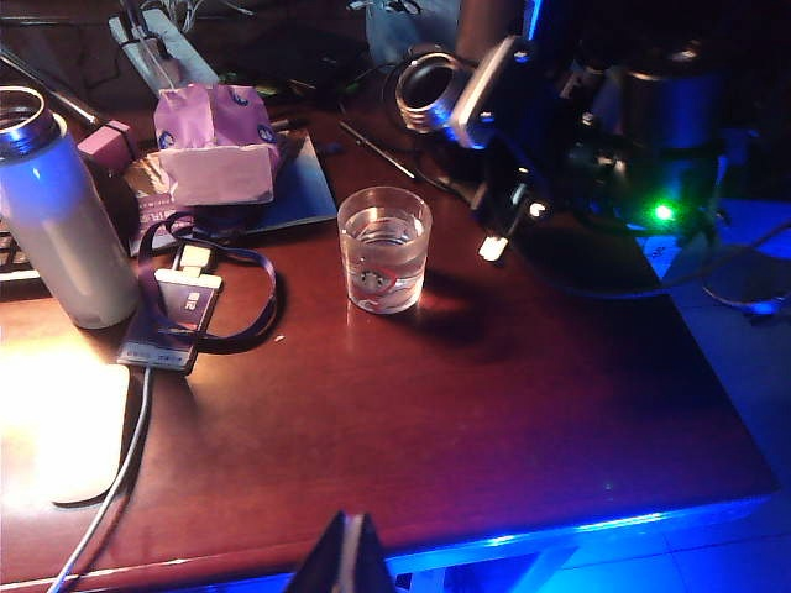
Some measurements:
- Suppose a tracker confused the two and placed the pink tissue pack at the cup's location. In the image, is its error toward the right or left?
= right
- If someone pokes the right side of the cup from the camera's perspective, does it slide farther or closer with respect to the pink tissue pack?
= closer
